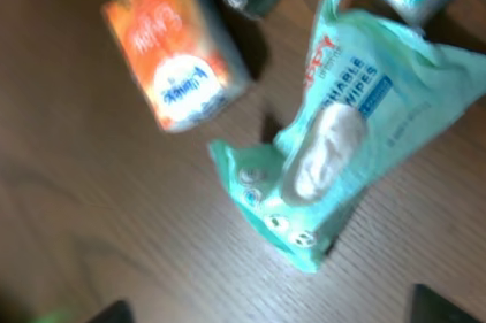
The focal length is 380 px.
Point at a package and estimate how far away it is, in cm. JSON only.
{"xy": [392, 85], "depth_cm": 13.8}
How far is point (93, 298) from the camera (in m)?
0.291
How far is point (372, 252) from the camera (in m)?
0.187
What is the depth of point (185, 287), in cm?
24.6
